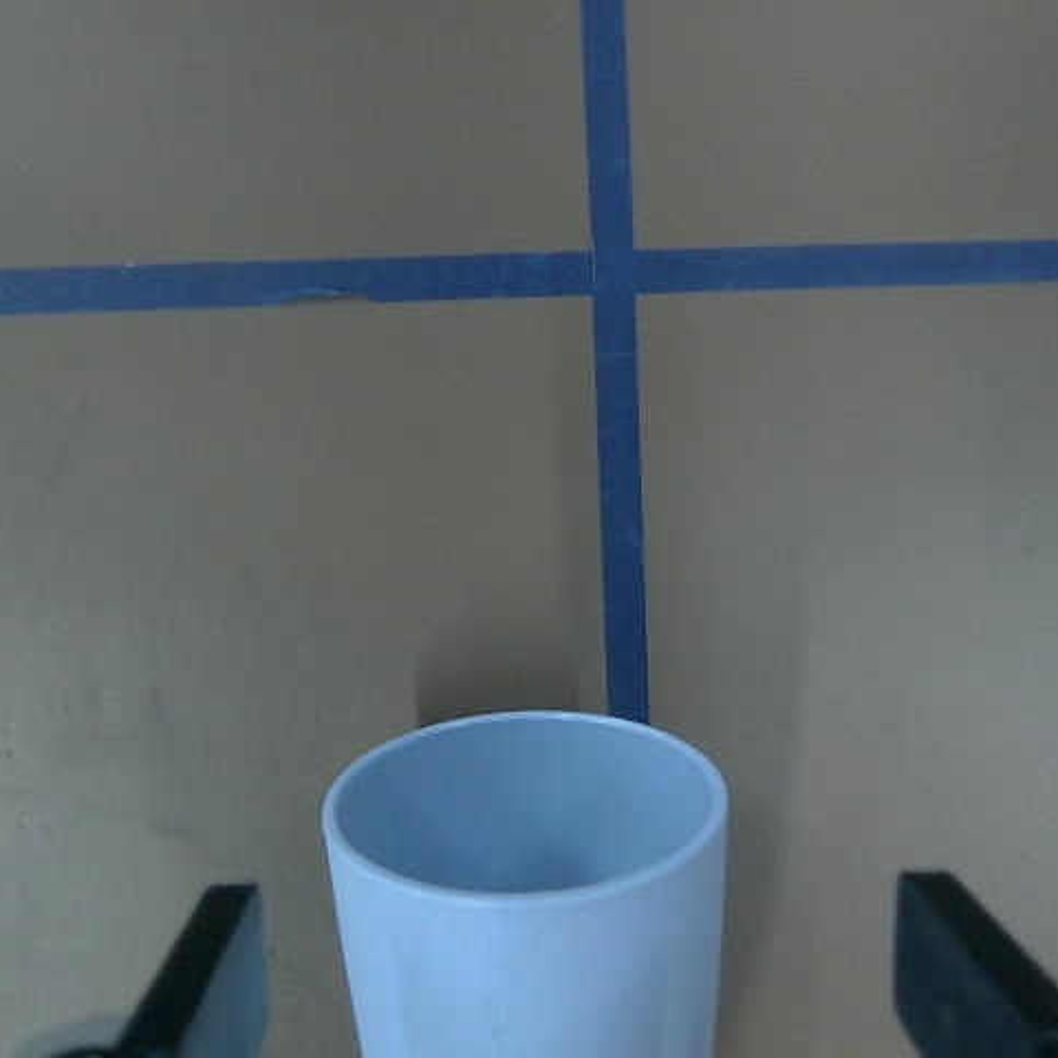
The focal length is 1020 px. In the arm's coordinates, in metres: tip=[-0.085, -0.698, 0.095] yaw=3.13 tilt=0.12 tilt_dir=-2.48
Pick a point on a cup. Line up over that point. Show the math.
Cup: pixel (527, 860)
Where the gripper would land: (568, 891)
Gap right in the image ~ 0.001 m
Gap up in the image ~ -0.020 m (measured in the arm's xy plane; from this camera angle, the point appears above the landing spot)
Image right, in the arm's axes = (cos(yaw), sin(yaw)) = (cos(3.13), sin(3.13)) = (-1.000, 0.012)
Image up, in the arm's axes = (-sin(yaw), cos(yaw)) = (-0.012, -1.000)
Move = gap right * image right + gap up * image up = 0.001 * (-1.000, 0.012) + (-0.020) * (-0.012, -1.000) = (-0.001, 0.020) m
Target = tip + move = (-0.085, -0.698) + (-0.001, 0.020) = (-0.086, -0.678) m
Distance to move = sqrt((-0.001)**2 + 0.020**2) = 0.02002 m
Lined up to begin with (within 0.02 m)? 0.02002 >= 0.02, so no
